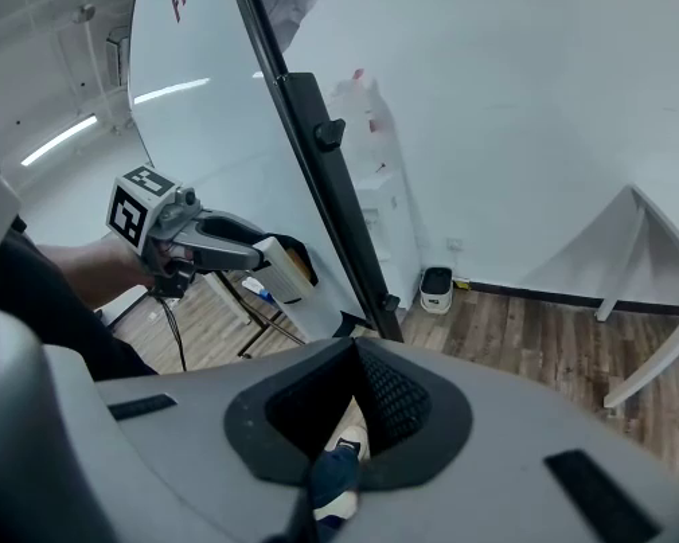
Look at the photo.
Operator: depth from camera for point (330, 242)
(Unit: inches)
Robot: Around 9.4 inches.
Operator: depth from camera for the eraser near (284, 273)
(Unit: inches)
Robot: Around 9.7 inches.
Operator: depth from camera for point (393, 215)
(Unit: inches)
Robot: Around 39.6 inches.
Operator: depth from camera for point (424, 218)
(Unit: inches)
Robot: Around 42.9 inches.
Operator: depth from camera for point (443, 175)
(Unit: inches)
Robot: Around 34.0 inches.
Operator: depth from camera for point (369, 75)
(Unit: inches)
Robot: Around 27.5 inches.
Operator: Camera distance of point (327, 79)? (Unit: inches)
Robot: Around 31.3 inches.
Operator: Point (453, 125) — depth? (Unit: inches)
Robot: Around 26.6 inches.
